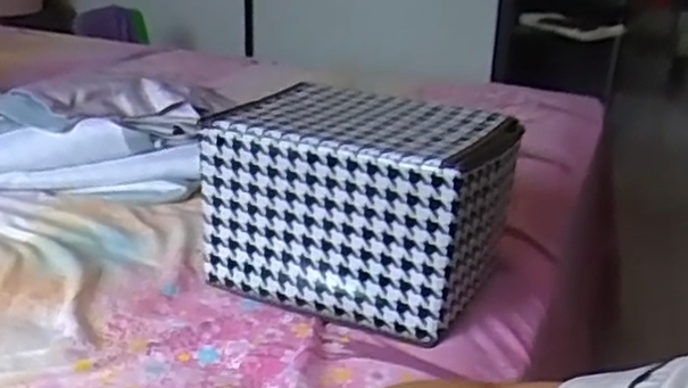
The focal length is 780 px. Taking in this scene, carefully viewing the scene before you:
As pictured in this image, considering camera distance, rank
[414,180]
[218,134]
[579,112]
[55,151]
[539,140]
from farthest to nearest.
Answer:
[579,112]
[539,140]
[55,151]
[218,134]
[414,180]

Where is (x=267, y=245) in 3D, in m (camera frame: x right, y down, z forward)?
(-0.074, 0.050, 0.758)

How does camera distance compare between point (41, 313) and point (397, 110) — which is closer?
point (41, 313)

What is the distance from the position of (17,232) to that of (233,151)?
319 mm

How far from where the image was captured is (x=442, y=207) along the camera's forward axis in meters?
0.67

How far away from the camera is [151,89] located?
1161 mm

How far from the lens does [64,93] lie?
1.08m

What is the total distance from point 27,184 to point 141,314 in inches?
14.90

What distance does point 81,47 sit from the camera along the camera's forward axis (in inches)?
83.59

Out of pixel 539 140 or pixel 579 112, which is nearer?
pixel 539 140

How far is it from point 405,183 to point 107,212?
450 millimetres

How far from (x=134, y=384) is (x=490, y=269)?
1.316 ft

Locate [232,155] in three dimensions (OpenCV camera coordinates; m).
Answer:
(-0.108, -0.037, 0.757)

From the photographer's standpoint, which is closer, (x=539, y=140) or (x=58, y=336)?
(x=58, y=336)

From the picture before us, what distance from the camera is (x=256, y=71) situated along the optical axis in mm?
1973

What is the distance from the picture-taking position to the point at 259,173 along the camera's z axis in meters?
0.75

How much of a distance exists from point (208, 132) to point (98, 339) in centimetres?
22.1

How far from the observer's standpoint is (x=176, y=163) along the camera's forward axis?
1045mm

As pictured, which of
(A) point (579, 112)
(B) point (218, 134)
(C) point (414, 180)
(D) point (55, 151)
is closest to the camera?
(C) point (414, 180)

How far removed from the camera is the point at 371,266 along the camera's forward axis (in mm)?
714

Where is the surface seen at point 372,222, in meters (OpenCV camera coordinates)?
(0.026, 0.026, 0.708)

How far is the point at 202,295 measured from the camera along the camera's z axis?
30.55 inches

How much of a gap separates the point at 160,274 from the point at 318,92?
0.872 ft
